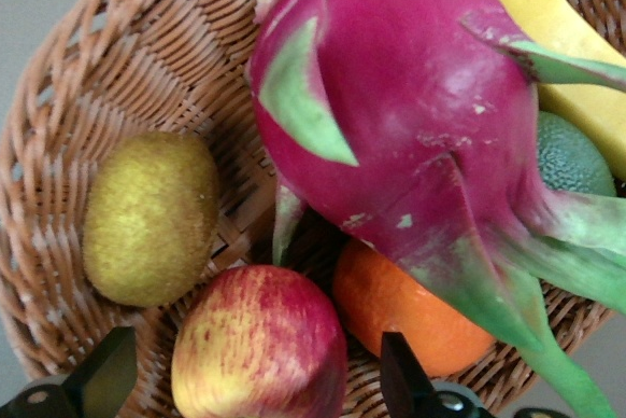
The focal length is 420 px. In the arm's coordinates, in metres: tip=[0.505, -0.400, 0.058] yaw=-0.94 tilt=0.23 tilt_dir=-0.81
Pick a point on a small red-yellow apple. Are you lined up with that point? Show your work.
Small red-yellow apple: at (258, 367)
Where the gripper would land: (259, 355)
Error right in the picture ≈ -0.003 m
Error up in the picture ≈ 0.003 m
Picture right, in the arm's axes = (cos(yaw), sin(yaw)) = (cos(-0.94), sin(-0.94)) = (0.590, -0.808)
Picture up, in the arm's axes = (-sin(yaw), cos(yaw)) = (0.808, 0.590)
Move = error right * picture right + error up * picture up = -0.003 * (0.590, -0.808) + 0.003 * (0.808, 0.590) = (0.001, 0.004) m
Goal = tip + move = (0.505, -0.400) + (0.001, 0.004) = (0.506, -0.396) m
Distance to move = sqrt(0.001^2 + 0.004^2) = 0.004 m
Lined up (within 0.02 m)? 0.004 < 0.02, so yes
